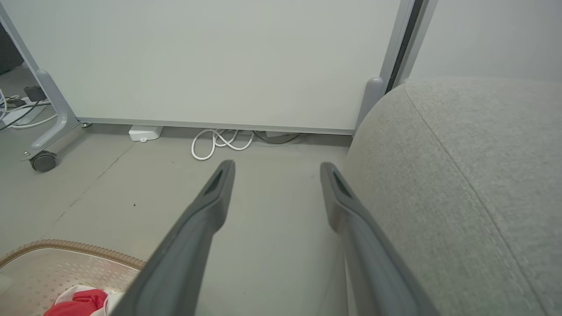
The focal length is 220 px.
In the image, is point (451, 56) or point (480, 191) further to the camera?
point (451, 56)

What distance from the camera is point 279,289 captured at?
40.5 centimetres

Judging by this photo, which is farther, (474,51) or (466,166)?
(474,51)

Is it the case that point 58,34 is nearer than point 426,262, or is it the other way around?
point 426,262

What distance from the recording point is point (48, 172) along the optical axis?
628 mm

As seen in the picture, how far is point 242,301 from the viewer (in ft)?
1.277

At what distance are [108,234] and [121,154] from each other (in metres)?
0.305

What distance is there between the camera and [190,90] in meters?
0.614

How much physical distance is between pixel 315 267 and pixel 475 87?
1.291ft

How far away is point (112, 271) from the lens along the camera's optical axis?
0.310 m

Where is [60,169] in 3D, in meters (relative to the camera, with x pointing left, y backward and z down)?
(0.674, -0.637, 0.037)

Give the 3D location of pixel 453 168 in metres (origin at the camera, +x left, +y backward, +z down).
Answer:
(-0.135, -0.161, 0.008)

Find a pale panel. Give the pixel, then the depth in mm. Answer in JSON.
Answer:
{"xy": [219, 57], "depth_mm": 548}

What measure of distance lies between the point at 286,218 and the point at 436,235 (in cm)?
39.8

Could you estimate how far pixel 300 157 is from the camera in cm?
68.4

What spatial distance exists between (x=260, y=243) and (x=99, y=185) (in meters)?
0.487

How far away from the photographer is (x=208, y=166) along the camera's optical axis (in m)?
0.649

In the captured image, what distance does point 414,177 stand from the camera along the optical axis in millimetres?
186

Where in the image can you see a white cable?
(219, 143)
